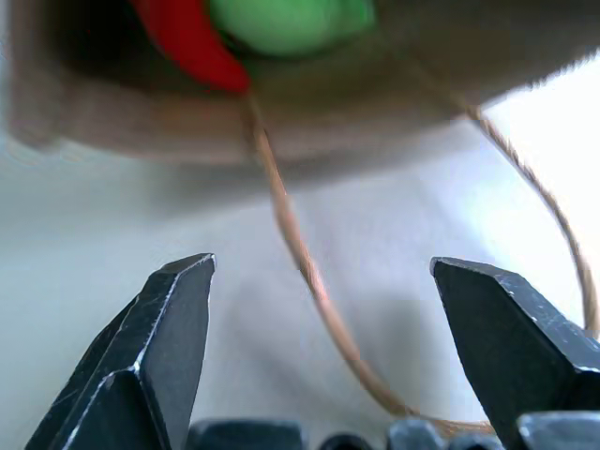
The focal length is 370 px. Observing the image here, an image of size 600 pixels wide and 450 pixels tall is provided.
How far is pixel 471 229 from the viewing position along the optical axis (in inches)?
5.47

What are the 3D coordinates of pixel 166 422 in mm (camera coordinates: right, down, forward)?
(-23, 35, 65)

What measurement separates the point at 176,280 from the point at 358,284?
70mm

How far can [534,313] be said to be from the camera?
0.216 ft

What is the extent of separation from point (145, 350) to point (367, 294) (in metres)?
0.081

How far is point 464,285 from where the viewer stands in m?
0.089

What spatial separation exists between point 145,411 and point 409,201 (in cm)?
11.8

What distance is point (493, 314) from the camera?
0.075 m

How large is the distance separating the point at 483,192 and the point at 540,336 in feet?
0.310

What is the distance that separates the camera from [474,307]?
0.083 metres

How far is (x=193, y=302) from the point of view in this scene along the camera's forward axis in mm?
82

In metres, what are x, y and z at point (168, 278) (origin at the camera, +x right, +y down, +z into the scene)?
(-0.026, 0.011, 0.075)

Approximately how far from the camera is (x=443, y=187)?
148 mm

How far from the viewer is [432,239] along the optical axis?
0.138 metres

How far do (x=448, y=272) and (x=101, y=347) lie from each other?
0.272 ft

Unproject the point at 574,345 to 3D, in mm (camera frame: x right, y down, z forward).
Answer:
(46, 20, 60)

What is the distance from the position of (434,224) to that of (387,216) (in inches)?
0.71

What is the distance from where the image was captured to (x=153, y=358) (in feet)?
0.201
